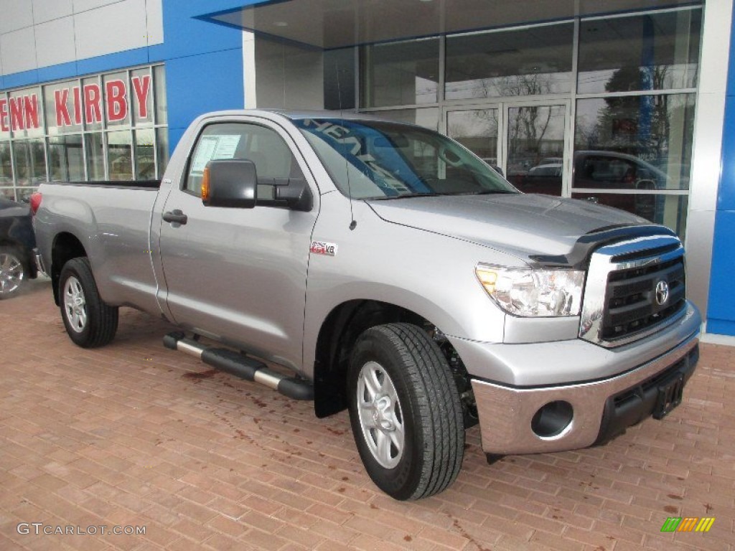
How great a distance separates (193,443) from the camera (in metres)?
3.92

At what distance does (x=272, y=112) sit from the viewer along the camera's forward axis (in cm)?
407

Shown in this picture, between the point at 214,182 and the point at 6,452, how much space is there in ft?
7.00

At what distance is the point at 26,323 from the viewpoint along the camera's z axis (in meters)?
7.25

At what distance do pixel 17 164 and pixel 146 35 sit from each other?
7.09m

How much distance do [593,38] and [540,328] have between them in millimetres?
7262

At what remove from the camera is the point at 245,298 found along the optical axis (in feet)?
12.8

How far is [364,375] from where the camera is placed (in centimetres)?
325

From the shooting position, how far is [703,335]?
6.57m

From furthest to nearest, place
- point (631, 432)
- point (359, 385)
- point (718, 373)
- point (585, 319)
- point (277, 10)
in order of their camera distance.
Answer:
point (277, 10)
point (718, 373)
point (631, 432)
point (359, 385)
point (585, 319)

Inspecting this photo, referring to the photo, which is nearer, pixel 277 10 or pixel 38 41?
pixel 277 10

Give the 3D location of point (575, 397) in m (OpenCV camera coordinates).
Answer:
(0.88, 0.52, 2.66)

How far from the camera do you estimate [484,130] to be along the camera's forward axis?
9.71 m

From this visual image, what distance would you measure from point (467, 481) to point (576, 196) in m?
6.41

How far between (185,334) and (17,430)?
54.7 inches

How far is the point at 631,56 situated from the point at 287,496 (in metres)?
7.57

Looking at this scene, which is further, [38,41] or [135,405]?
[38,41]

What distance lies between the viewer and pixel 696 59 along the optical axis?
7875mm

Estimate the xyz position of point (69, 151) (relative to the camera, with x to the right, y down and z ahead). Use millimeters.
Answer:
(-7229, -3001, 15242)

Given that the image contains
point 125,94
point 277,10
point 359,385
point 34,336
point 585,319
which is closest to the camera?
point 585,319

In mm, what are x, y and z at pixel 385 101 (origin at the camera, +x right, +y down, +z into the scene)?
(305, -3017, 10898)

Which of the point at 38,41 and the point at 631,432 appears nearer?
the point at 631,432

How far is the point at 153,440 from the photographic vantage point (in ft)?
13.0
